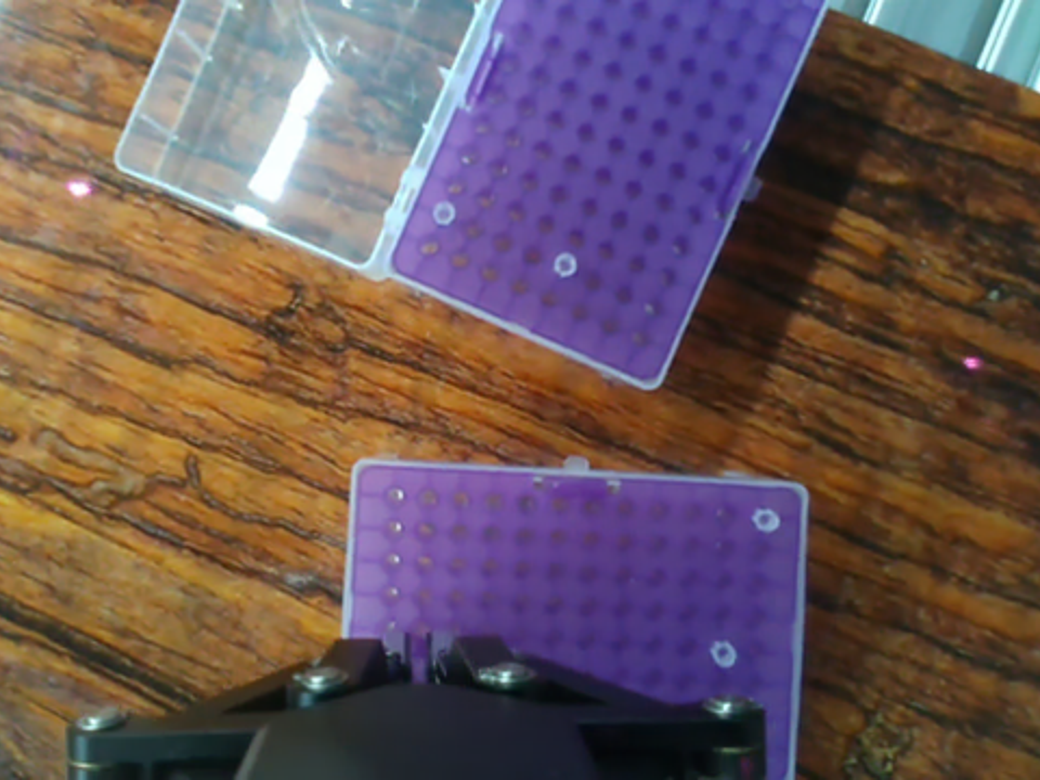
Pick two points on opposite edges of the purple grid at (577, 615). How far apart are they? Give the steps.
Physical span ≈ 12.4 cm
Opposite edges: (345, 600), (801, 631)
Span in the image = sqrt((801 - 345)^2 + (631 - 600)^2) = 457 px
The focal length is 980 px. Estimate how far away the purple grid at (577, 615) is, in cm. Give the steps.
Distance from the camera = focal length * physical span / span in the image = 980 * 12.4 / 457 = 26.6 cm
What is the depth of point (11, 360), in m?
0.310
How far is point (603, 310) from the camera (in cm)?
26.3
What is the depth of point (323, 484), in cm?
30.8
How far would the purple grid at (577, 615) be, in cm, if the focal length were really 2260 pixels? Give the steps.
Distance from the camera = focal length * physical span / span in the image = 2260 * 12.4 / 457 = 61.3 cm
